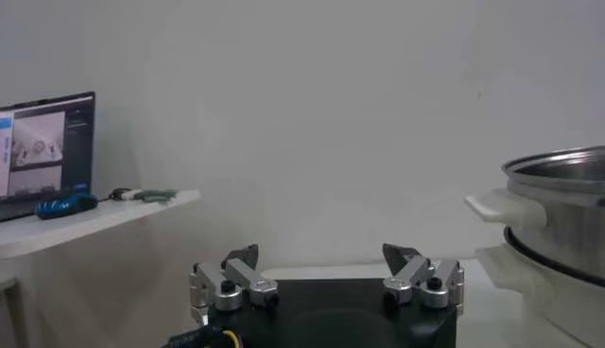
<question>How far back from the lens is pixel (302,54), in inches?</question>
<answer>Along the camera's viewing axis, pixel (302,54) is 25.6 in out.</answer>
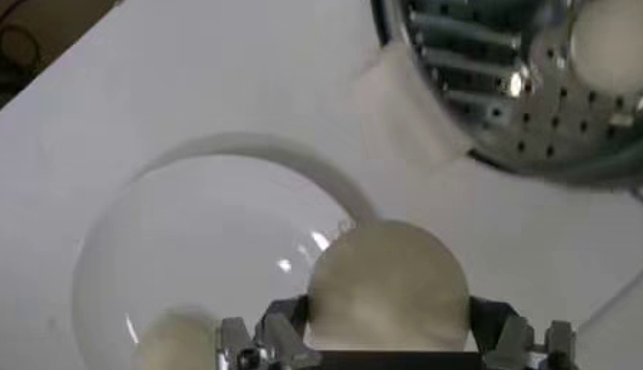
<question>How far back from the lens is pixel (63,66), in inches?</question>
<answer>Along the camera's viewing axis, pixel (63,66) is 19.3 in out.</answer>
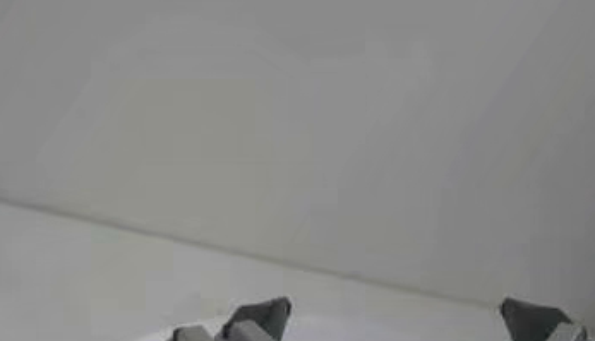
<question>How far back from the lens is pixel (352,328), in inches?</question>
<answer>Along the camera's viewing axis, pixel (352,328) is 18.4 in out.</answer>
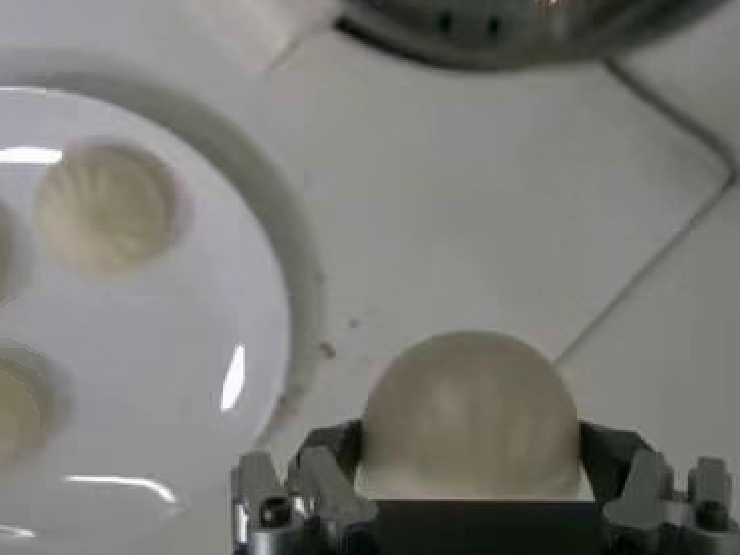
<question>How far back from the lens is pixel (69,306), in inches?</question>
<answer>Along the camera's viewing axis, pixel (69,306) is 19.3 in out.</answer>
